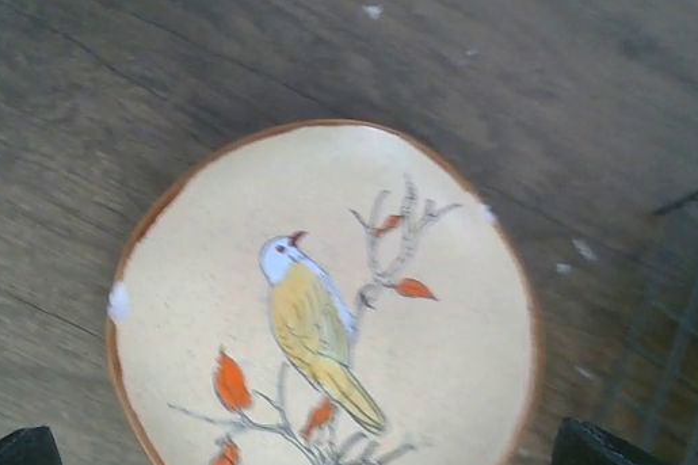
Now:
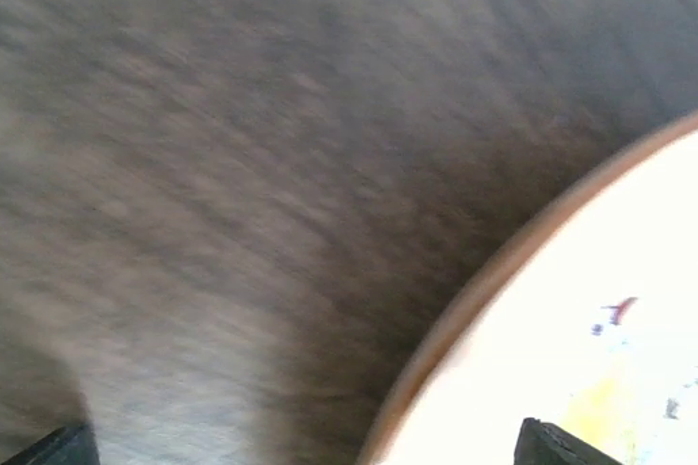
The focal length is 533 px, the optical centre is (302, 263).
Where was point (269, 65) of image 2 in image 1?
[84, 150]
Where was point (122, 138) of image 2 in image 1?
[28, 181]
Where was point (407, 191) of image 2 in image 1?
[158, 193]
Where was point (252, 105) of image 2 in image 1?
[79, 165]
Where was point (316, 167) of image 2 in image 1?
[110, 186]
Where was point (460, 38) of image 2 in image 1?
[173, 129]
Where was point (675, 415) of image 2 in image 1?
[370, 304]
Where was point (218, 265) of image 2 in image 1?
[70, 227]
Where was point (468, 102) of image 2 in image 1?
[184, 153]
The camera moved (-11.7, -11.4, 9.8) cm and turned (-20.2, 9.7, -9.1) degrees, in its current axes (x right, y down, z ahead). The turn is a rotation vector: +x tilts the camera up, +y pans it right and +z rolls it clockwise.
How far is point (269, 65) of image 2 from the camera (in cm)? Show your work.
In image 1: (84, 150)
Lens distortion: small
Without the rotation = (84, 150) rotated by (20.2, -9.7, 9.1) degrees = (-38, -151)
Shift in x = -38 - 269 = -307 px
Pixels from centre = -38 - 302 = -340 px
Depth = (focal length × move right - pixels from centre × move ahead) / shift = (533 × (-11.7) - (-340) × 9.8) / (-307) = (-6236.1 - (-3332)) / (-307) = -2904.1 / (-307) = 9.5 cm
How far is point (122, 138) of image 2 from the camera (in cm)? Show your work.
In image 1: (28, 181)
Lens distortion: small
Without the rotation = (28, 181) rotated by (20.2, -9.7, 9.1) degrees = (-117, -123)
Shift in y = -123 - 138 = -261 px
Pixels from centre = -123 - 263 = -386 px
Depth = (focal length × move down - pixels from centre × move ahead) / shift = (533 × (-11.4) - (-386) × 9.8) / (-261) = (-6076.2 - (-3782.8)) / (-261) = -2293.4 / (-261) = 8.8 cm
